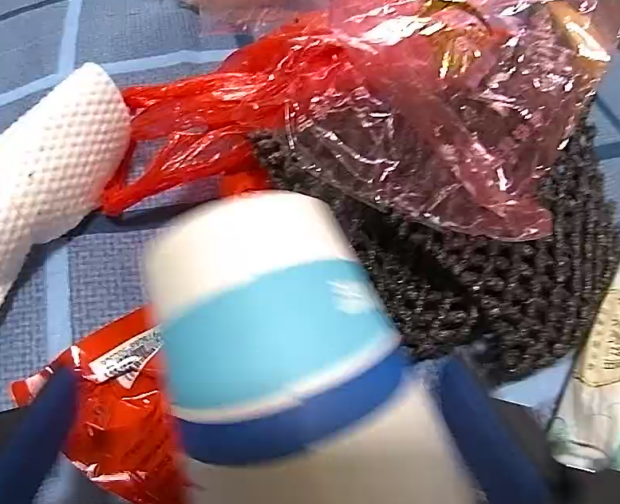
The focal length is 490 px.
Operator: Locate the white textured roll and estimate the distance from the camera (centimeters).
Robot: (21, 191), 15.0 centimetres
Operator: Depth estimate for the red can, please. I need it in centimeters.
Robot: Not in view
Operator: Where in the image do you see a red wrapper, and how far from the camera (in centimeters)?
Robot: (117, 424), 13.3 centimetres
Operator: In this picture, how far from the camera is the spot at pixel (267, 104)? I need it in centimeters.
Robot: 17.7 centimetres
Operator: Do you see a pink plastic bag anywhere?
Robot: Yes
